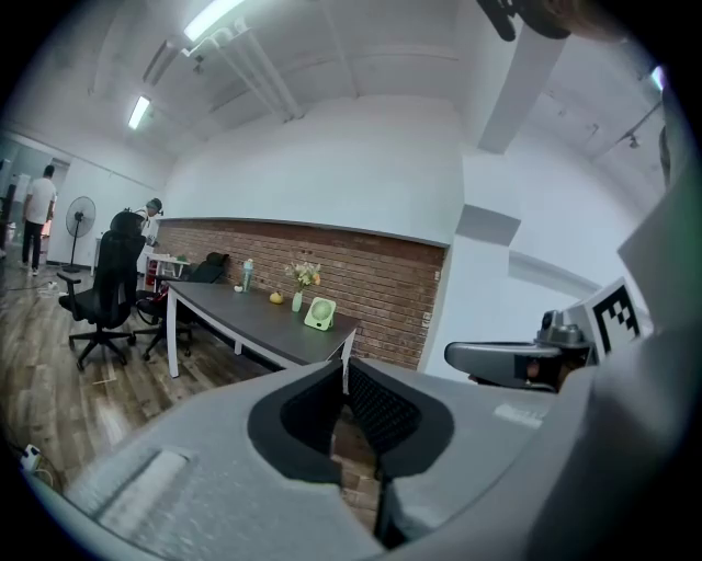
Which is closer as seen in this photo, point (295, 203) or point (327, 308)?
point (327, 308)

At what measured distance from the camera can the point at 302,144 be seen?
4.609 feet

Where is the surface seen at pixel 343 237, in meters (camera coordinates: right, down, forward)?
(-0.035, -0.337, 1.352)

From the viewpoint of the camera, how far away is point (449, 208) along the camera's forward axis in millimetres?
1027

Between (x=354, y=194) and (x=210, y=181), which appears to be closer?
(x=354, y=194)

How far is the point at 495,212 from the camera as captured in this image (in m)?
0.76

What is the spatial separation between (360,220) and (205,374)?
180.2 cm

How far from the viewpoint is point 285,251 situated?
148.0 centimetres

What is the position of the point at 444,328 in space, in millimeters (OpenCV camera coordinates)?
(603, 316, 925)

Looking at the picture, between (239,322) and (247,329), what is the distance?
7.5 centimetres

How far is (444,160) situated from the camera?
1045 millimetres

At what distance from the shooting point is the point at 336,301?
1.32m

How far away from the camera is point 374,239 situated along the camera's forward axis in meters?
1.29

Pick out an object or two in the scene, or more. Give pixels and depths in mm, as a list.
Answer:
- fan [319, 313]: 855 mm

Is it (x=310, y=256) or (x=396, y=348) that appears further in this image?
(x=310, y=256)

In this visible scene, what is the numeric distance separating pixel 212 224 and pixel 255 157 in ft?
3.49

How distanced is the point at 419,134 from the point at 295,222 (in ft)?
4.45

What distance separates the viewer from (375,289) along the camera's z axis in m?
1.25
